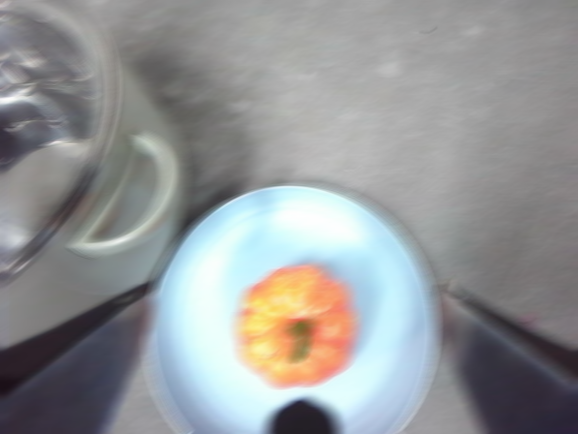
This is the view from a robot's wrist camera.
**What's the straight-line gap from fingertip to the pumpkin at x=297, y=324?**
Around 12.4 centimetres to the pumpkin at x=297, y=324.

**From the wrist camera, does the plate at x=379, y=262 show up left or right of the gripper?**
I'm going with right.

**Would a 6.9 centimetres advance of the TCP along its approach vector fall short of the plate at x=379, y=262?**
Yes.

